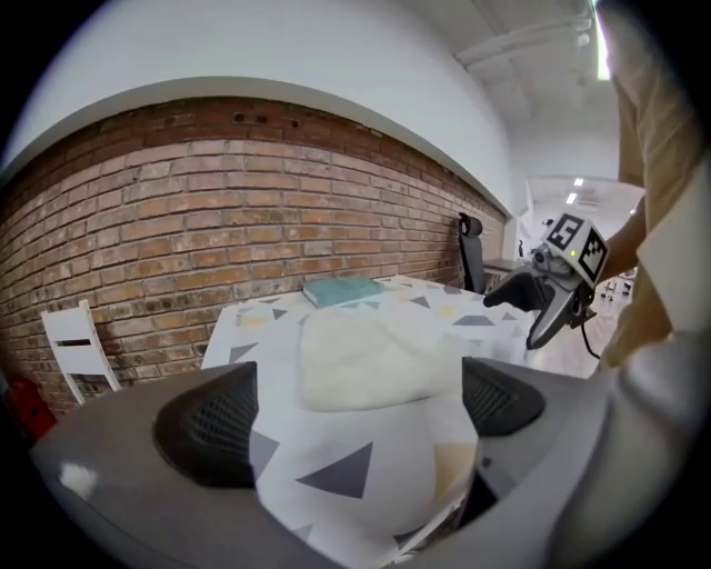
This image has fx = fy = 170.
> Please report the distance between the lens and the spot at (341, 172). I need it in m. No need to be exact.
Approx. 0.58 meters
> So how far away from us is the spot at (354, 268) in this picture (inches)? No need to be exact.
Approx. 28 inches
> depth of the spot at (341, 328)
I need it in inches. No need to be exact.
Approx. 14 inches
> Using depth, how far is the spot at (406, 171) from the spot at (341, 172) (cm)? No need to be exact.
Approx. 38 centimeters
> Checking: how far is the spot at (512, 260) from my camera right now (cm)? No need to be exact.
Approx. 186 centimeters
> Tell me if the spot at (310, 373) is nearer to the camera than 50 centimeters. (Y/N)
Y
